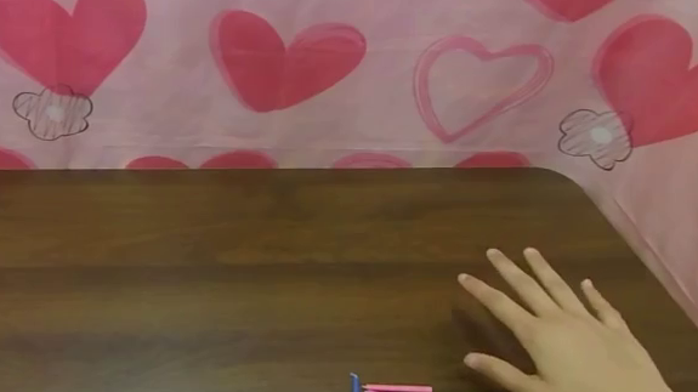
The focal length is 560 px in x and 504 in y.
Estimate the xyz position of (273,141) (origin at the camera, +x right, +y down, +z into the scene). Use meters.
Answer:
(-0.089, -0.070, 0.660)

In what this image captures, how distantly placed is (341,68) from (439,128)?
0.558 ft

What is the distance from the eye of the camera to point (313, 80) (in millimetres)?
587

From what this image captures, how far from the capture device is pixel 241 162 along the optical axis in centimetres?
67.2

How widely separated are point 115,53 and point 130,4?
0.065 m

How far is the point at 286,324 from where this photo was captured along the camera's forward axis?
21.38 inches

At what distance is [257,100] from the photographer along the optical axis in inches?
23.59

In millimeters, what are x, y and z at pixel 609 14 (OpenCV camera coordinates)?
(252, -201, 603)

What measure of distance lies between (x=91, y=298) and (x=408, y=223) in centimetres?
35.6

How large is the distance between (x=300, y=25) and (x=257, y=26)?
0.135 feet

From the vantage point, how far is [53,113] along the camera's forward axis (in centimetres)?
54.6

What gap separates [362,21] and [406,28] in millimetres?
50

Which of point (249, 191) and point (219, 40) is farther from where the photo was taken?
point (249, 191)

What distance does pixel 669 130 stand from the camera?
2.137 ft

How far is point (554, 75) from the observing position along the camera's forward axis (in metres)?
0.659

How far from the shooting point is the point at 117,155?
62.7 centimetres

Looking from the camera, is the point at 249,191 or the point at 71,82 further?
the point at 249,191

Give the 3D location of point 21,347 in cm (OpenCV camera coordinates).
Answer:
(-27.9, 14.7, 46.1)

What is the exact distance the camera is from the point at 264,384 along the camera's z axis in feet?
1.630

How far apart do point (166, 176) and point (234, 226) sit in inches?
4.52
